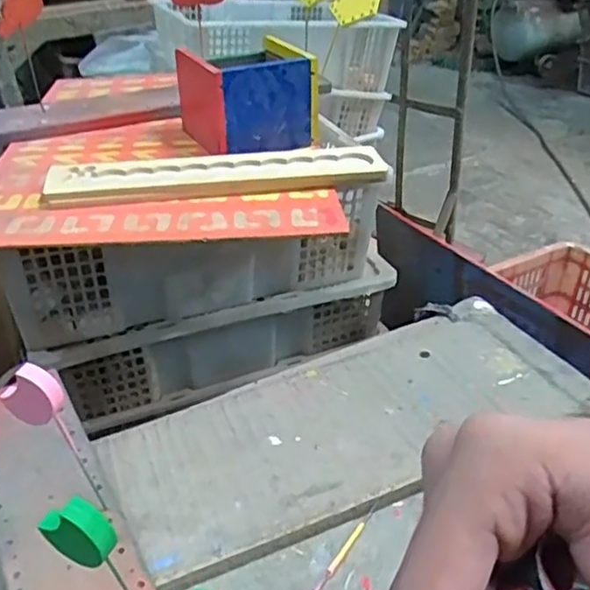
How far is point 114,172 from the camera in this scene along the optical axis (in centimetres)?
73.7

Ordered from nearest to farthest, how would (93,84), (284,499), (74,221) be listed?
1. (284,499)
2. (74,221)
3. (93,84)

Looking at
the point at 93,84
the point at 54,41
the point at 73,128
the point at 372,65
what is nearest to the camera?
the point at 73,128

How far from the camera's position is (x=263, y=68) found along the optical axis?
0.768m

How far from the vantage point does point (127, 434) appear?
60.9 centimetres

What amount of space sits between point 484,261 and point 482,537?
1.971m

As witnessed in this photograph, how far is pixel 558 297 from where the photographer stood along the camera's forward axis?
137.3 cm

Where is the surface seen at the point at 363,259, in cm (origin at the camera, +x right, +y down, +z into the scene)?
(9.5, -4.9, 89.9)

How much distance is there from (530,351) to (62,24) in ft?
6.626

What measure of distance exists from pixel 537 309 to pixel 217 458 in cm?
41.5

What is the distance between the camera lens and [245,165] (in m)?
0.762

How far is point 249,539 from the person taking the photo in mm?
488

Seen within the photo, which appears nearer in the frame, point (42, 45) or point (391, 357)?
point (391, 357)

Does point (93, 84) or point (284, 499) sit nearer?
point (284, 499)

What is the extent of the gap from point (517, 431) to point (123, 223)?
0.571 meters

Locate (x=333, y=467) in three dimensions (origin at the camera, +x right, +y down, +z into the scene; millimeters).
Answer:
(33, 144, 544)

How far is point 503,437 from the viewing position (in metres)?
0.157

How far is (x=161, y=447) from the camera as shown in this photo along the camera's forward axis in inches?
22.98

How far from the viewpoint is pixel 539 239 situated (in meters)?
2.172

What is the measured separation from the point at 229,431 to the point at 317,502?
0.392 ft

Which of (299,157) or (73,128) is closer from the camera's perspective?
(299,157)

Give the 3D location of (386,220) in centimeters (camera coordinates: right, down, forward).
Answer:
(12.8, -10.5, 90.8)

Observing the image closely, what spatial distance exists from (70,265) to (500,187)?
2.089 metres
